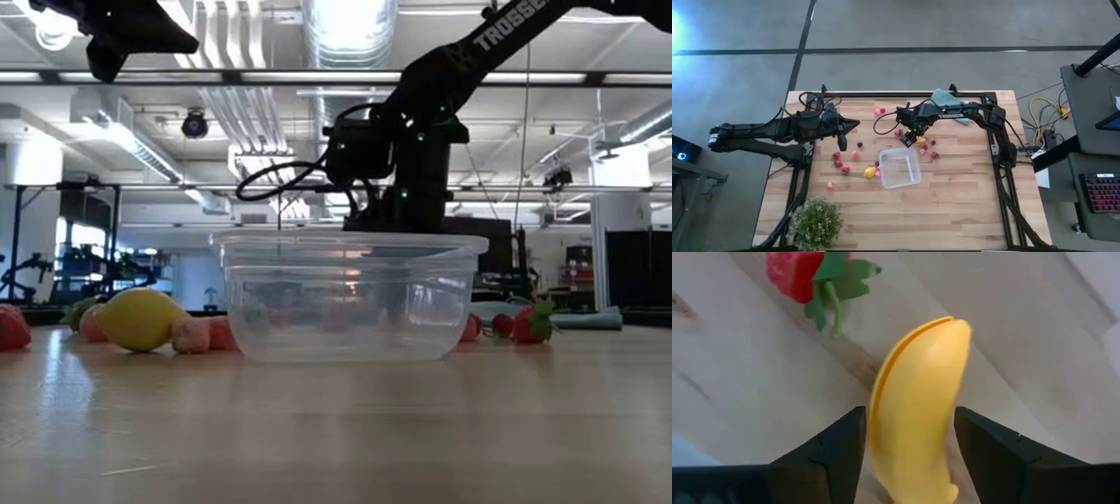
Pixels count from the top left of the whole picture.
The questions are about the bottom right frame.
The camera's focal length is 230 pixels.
Measured left/right from the fingertips, the banana near x=913, y=416 sits 0.003 m left.
